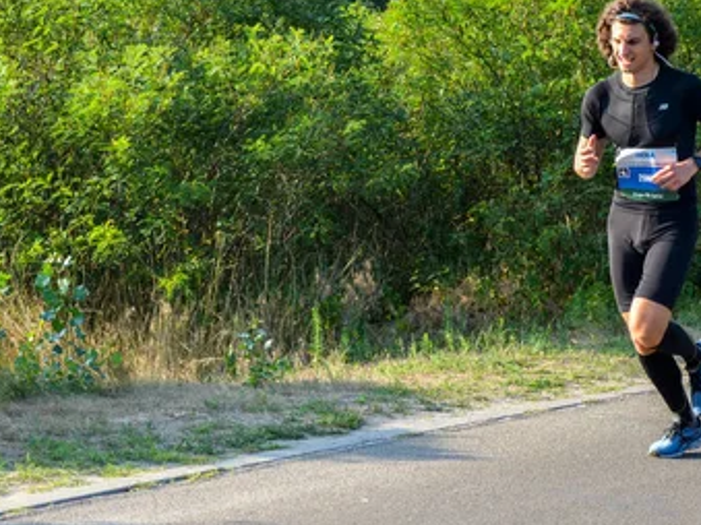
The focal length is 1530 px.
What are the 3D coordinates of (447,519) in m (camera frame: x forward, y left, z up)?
(6.19, -0.39, -1.04)

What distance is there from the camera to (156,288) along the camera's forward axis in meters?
11.5

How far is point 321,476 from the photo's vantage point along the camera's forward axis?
695cm

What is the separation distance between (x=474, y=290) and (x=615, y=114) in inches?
248

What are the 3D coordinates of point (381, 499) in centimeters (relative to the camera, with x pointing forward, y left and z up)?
(652, -13, -101)

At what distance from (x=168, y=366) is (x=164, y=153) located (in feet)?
6.16

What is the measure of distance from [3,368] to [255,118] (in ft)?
11.3

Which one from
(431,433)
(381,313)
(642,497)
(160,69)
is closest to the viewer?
(642,497)

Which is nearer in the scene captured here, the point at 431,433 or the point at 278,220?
the point at 431,433

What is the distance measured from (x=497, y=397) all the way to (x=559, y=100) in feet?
15.6

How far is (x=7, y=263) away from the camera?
11.2 metres

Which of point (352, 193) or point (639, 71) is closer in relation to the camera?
point (639, 71)

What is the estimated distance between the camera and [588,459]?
7.38 meters

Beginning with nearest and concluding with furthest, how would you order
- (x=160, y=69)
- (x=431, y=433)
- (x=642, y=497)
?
1. (x=642, y=497)
2. (x=431, y=433)
3. (x=160, y=69)

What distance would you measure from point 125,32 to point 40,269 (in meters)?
2.56

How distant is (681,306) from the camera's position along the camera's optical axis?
1335cm

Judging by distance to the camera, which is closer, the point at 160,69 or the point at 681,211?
the point at 681,211

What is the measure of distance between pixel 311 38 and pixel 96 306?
130 inches

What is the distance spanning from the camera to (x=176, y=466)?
7.09 meters

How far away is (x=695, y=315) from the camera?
1248 centimetres

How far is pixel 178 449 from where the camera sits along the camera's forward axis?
742cm

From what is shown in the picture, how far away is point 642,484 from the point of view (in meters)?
6.87

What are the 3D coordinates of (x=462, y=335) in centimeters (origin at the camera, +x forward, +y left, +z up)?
(1206, -88, -58)
